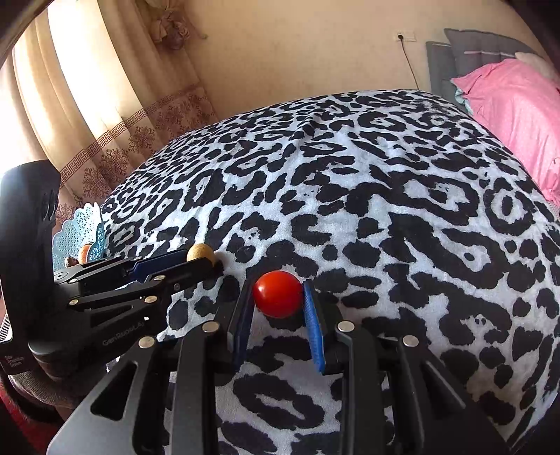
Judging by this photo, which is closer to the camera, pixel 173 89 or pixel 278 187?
pixel 278 187

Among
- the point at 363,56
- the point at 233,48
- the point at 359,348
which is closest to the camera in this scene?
the point at 359,348

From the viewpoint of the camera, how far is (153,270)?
6.12 inches

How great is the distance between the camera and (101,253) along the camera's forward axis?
0.762 ft

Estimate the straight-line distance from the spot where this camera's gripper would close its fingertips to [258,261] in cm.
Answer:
4.6

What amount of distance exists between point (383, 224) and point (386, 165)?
80 millimetres

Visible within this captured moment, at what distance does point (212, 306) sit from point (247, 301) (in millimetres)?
74

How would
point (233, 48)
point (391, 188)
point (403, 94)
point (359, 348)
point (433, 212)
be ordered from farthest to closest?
point (233, 48), point (403, 94), point (391, 188), point (433, 212), point (359, 348)

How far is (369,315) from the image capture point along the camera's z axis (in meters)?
0.116

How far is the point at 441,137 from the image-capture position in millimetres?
194

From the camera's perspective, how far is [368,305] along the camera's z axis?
0.120 meters

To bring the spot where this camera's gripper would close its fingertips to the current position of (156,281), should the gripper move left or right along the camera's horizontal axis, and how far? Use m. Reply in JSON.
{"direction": "left", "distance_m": 0.076}

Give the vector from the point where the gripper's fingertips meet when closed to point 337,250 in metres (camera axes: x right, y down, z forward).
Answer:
(0.043, -0.022, 0.024)

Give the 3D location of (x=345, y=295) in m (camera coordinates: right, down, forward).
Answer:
(0.043, 0.042, 0.131)

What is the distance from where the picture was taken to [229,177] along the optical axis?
0.859ft

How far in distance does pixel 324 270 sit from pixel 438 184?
0.139 m

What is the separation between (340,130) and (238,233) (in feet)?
0.659

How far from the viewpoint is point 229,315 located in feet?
0.282

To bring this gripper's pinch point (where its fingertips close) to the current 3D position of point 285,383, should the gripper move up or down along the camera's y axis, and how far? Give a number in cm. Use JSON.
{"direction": "down", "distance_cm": 5.4}

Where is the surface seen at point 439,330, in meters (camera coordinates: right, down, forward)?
(0.096, 0.060, 0.092)

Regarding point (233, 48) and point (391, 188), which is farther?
point (233, 48)

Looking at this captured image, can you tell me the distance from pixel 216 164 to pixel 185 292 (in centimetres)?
19.9

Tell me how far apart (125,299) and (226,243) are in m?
0.112

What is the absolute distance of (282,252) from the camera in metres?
0.169

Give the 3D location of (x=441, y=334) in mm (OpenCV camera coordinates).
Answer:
(97, 61, 90)

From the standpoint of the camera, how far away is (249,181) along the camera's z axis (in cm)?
24.5

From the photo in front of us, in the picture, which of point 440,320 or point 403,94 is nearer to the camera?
point 440,320
